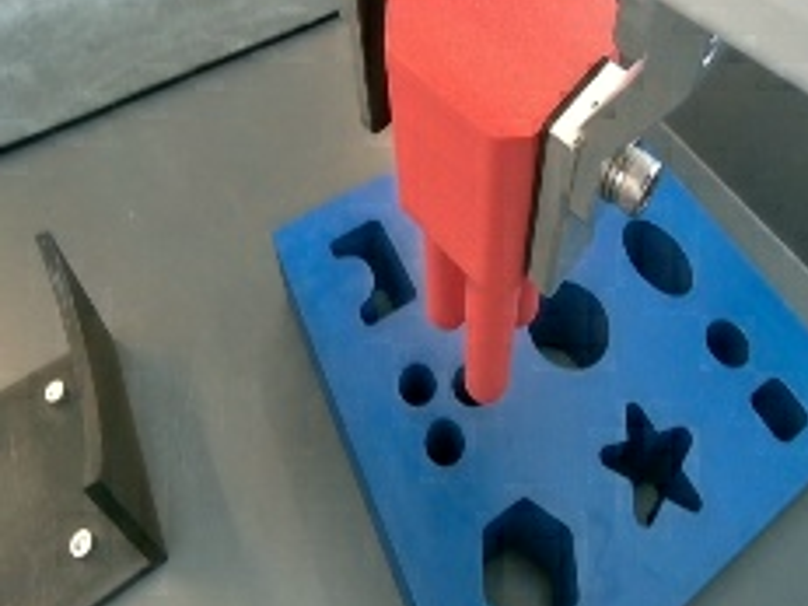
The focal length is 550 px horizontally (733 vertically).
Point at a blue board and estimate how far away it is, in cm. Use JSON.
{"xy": [666, 408], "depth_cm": 26.1}
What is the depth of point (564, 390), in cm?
26.4
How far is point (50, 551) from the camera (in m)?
0.27
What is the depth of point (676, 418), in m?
0.26
